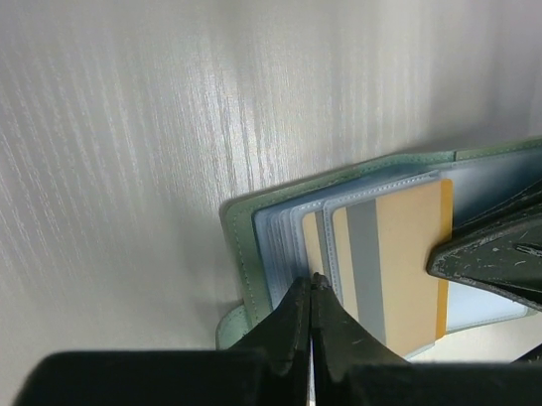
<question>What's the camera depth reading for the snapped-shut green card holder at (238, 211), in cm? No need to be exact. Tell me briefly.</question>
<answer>About 14cm from the camera.</answer>
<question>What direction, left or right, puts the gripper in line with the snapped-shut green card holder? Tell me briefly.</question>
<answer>My answer: left.</answer>
